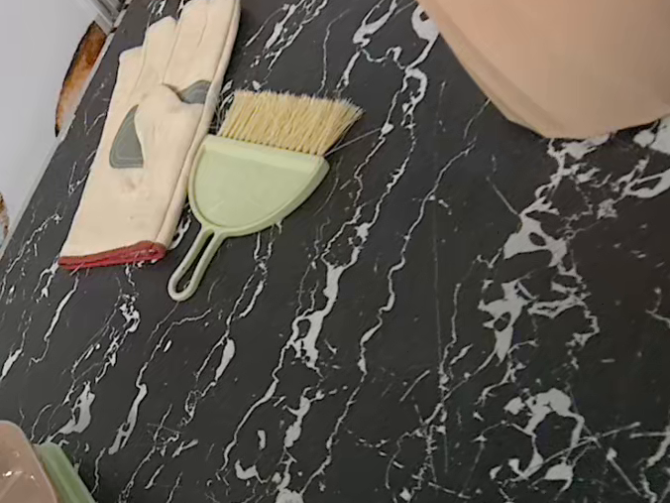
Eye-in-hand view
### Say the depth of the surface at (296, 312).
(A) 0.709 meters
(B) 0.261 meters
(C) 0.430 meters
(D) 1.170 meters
(C)

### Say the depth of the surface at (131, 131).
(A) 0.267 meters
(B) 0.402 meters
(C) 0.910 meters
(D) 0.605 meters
(D)

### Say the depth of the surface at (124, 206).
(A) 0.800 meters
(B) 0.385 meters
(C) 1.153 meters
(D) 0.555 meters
(D)

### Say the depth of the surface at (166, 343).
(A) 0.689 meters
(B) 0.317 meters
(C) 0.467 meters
(C)

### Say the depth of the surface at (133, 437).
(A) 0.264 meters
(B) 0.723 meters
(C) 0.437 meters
(C)

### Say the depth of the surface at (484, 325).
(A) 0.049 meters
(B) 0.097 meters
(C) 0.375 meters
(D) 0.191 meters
(C)

